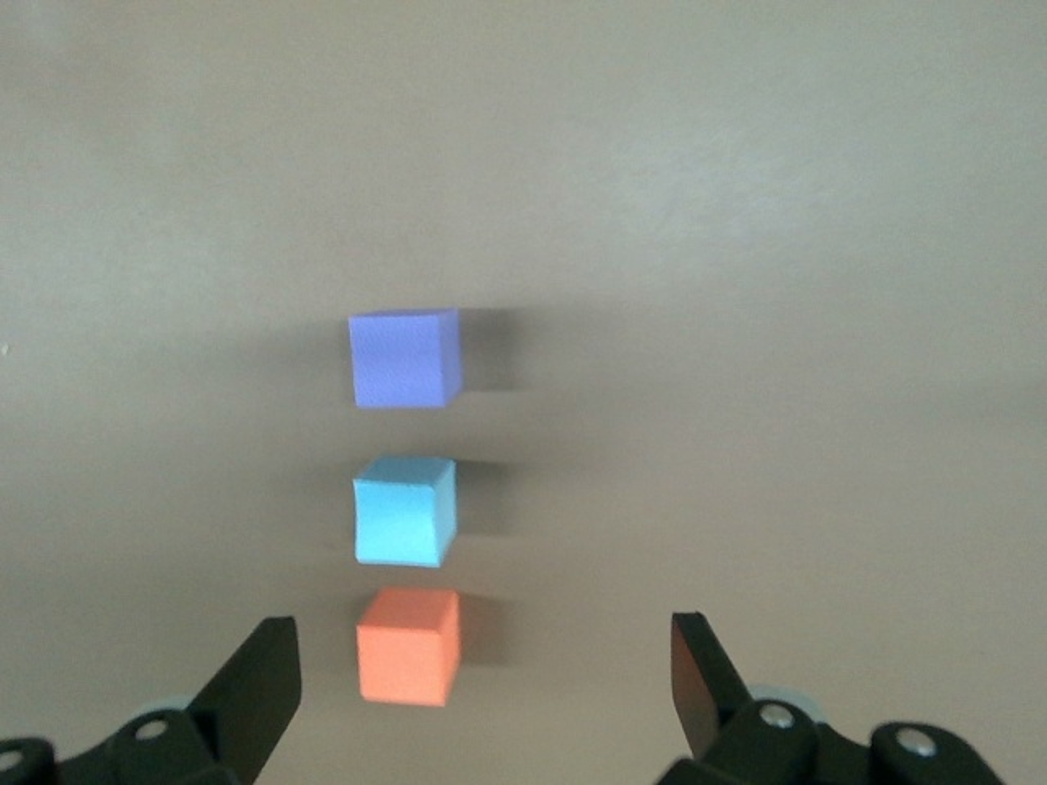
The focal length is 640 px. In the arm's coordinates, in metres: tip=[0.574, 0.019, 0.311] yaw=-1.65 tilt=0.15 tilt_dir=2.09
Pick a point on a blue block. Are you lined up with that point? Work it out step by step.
Blue block: pixel (404, 494)
Where the gripper would land: (561, 391)
Error right in the picture ≈ -0.103 m
Error up in the picture ≈ -0.060 m
Picture right, in the arm's axes = (cos(yaw), sin(yaw)) = (cos(-1.65), sin(-1.65)) = (-0.079, -0.997)
Picture up, in the arm's axes = (-sin(yaw), cos(yaw)) = (0.997, -0.079)
Move = error right * picture right + error up * picture up = -0.103 * (-0.079, -0.997) + (-0.060) * (0.997, -0.079) = (-0.052, 0.107) m
New position = tip + move = (0.574, 0.019) + (-0.052, 0.107) = (0.522, 0.126) m
Length of the move = sqrt((-0.052)^2 + 0.107^2) = 0.119 m
Lined up (within 0.02 m)? 0.119 >= 0.02, so no
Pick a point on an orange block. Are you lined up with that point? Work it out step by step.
Orange block: pixel (409, 633)
Where the gripper would land: (561, 391)
Error right in the picture ≈ -0.108 m
Error up in the picture ≈ -0.169 m
Picture right, in the arm's axes = (cos(yaw), sin(yaw)) = (cos(-1.65), sin(-1.65)) = (-0.079, -0.997)
Picture up, in the arm's axes = (-sin(yaw), cos(yaw)) = (0.997, -0.079)
Move = error right * picture right + error up * picture up = -0.108 * (-0.079, -0.997) + (-0.169) * (0.997, -0.079) = (-0.160, 0.121) m
New position = tip + move = (0.574, 0.019) + (-0.160, 0.121) = (0.414, 0.140) m
Length of the move = sqrt((-0.160)^2 + 0.121^2) = 0.201 m
Lined up (within 0.02 m)? 0.201 >= 0.02, so no
